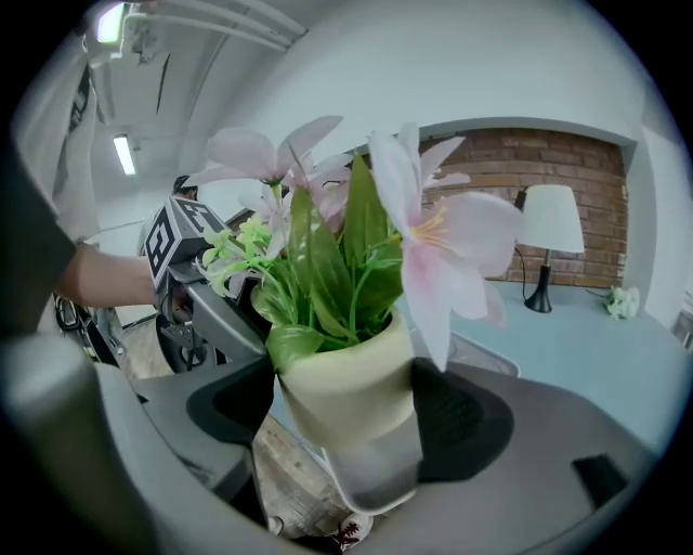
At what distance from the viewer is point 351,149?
2.170ft

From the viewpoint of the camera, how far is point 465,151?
1.639 ft

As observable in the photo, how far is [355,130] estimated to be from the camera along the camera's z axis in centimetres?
61.5

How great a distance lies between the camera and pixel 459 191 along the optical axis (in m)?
0.570

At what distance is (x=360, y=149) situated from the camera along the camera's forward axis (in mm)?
656

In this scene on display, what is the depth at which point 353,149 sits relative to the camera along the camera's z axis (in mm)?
653

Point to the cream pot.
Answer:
[350, 383]
